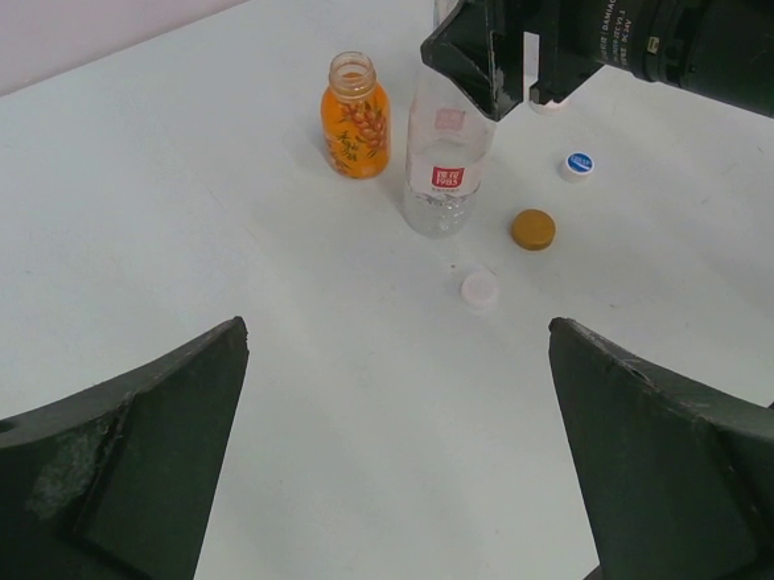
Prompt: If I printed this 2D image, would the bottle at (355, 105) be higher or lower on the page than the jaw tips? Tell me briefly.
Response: In the 2D image, the bottle at (355, 105) appears higher than the jaw tips.

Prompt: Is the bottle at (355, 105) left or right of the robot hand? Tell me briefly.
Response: Relative to the end effector, the bottle at (355, 105) falls on the left.

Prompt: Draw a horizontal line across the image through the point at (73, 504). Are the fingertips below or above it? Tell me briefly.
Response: In the image, the fingertips are above the point at (73, 504).

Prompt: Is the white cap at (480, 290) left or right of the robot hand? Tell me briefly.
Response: Relative to the end effector, the white cap at (480, 290) falls on the right.

